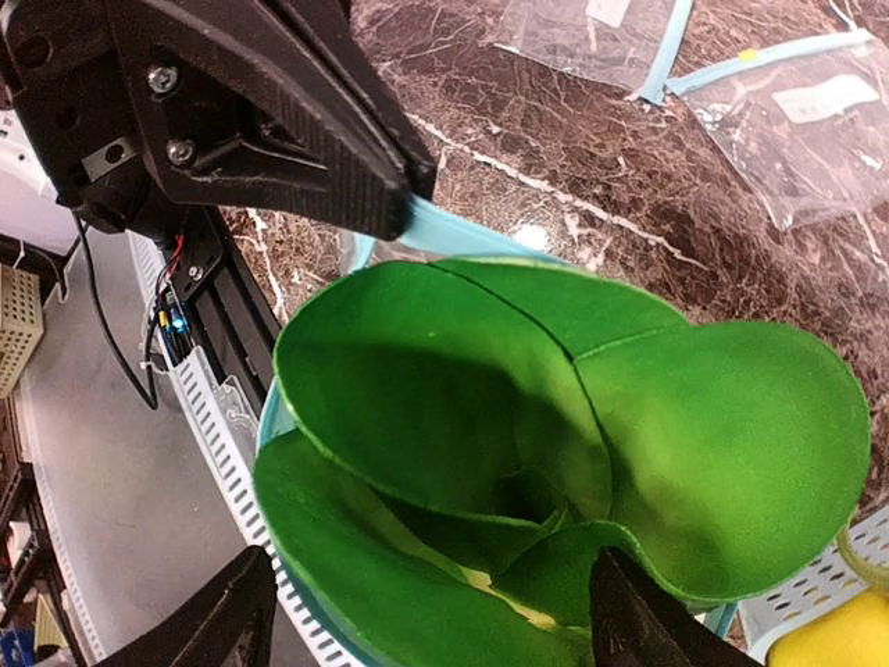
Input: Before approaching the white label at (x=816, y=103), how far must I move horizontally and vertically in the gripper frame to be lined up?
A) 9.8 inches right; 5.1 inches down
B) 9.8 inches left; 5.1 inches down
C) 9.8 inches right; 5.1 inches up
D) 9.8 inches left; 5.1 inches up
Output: C
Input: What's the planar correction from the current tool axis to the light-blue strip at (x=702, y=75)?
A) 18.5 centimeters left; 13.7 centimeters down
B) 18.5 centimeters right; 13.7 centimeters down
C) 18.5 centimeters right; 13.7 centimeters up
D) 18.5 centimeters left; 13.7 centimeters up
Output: C
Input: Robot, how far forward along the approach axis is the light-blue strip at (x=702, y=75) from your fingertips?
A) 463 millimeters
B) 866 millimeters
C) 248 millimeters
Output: C
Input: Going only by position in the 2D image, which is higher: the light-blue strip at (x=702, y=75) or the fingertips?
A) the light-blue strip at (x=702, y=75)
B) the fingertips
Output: A
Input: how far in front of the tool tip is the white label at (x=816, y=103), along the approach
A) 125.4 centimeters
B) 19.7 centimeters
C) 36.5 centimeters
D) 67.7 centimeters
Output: B
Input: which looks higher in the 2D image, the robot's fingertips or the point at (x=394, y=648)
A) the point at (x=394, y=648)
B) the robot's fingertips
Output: B
